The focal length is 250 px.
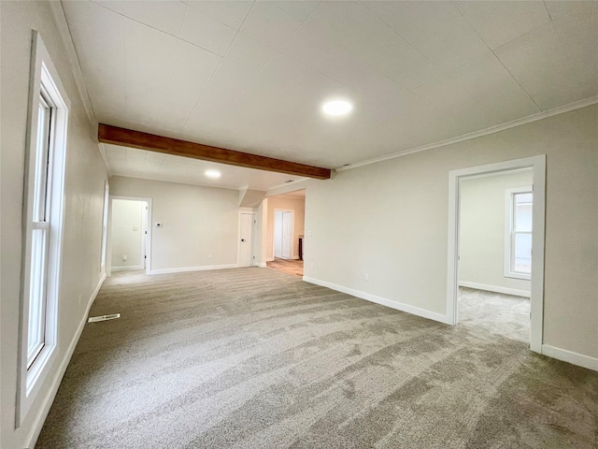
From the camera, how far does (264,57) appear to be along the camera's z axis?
176 cm

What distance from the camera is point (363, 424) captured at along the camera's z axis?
1.56m

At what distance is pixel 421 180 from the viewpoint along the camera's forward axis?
3.64 m

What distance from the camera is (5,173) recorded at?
944mm

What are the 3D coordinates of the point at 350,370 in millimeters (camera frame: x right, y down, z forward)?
(454, 1279, 2154)

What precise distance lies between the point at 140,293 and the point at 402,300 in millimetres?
4568

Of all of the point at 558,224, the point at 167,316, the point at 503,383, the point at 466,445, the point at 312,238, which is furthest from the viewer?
the point at 312,238

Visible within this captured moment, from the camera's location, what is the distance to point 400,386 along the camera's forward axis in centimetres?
194

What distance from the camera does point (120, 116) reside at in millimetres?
2814

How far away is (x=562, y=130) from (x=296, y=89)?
2.66 m

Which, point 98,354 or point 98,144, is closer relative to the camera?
point 98,354

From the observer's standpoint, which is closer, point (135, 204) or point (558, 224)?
point (558, 224)

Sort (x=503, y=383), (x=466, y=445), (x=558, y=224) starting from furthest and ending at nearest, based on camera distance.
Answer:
(x=558, y=224)
(x=503, y=383)
(x=466, y=445)

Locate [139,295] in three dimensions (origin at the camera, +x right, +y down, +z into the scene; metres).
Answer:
(-2.84, 1.26, 4.40)

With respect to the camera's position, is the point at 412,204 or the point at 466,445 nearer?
the point at 466,445

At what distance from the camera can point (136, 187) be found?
6.15 meters

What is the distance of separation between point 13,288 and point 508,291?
688 centimetres

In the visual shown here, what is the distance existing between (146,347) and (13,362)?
1.61 m

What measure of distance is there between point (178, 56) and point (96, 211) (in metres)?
3.15

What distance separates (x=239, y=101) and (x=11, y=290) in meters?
2.09

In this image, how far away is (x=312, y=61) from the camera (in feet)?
5.84

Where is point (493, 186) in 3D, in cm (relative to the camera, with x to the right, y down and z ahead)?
(419, -81, 529)

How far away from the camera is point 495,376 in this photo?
2.12m
